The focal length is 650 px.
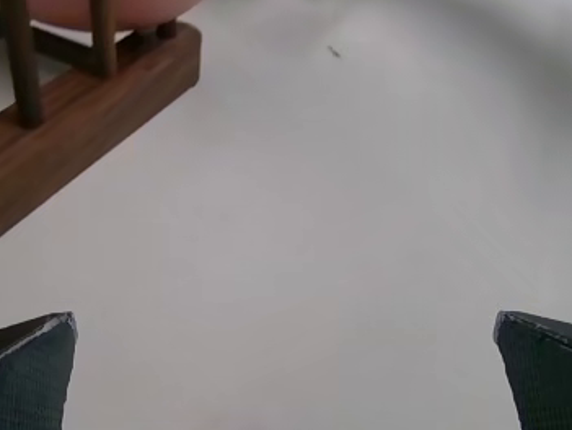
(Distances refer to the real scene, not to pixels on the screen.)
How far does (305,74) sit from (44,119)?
122 millimetres

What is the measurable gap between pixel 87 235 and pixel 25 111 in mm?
41

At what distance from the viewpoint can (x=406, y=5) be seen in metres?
0.35

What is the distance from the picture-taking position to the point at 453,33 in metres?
0.33

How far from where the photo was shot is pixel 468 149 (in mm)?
254

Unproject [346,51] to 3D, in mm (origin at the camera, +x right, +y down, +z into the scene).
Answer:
(26, -73, 301)

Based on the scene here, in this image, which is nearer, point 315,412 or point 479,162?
point 315,412

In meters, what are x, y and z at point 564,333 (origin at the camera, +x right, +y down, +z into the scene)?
(0.037, 0.016, 0.088)

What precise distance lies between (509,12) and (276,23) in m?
0.13

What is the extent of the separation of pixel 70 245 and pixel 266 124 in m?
0.09

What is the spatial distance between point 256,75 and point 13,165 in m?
0.12

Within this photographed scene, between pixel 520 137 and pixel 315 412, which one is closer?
pixel 315 412

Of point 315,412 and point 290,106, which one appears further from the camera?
point 290,106

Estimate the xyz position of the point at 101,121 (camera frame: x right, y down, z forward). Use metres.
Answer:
(-0.061, -0.031, 0.213)

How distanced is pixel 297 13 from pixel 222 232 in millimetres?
162

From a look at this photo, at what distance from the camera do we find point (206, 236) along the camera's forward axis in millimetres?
199

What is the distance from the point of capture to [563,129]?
0.28 m

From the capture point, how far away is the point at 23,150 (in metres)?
0.18

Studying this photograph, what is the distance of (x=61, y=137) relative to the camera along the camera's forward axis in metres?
0.20

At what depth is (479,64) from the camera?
30.9cm

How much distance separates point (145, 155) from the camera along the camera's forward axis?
226 millimetres
